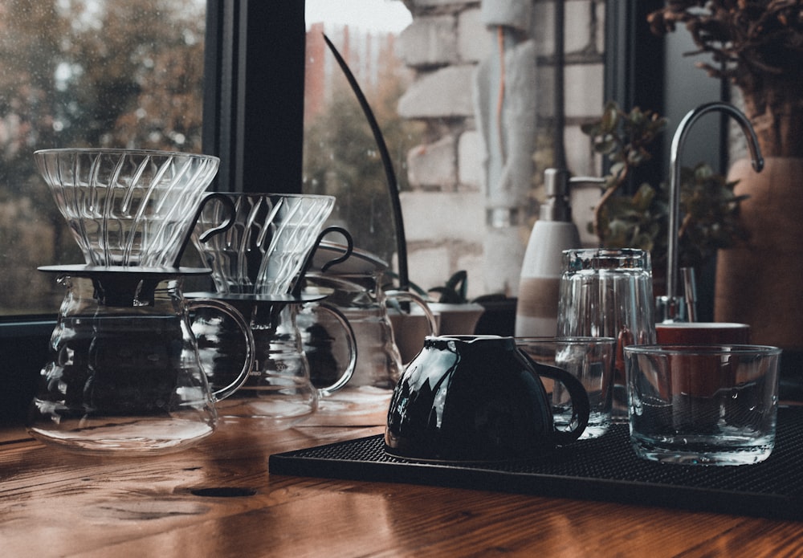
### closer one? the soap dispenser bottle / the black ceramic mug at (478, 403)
The black ceramic mug

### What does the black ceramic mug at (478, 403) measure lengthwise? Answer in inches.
Approx. 4.6 in

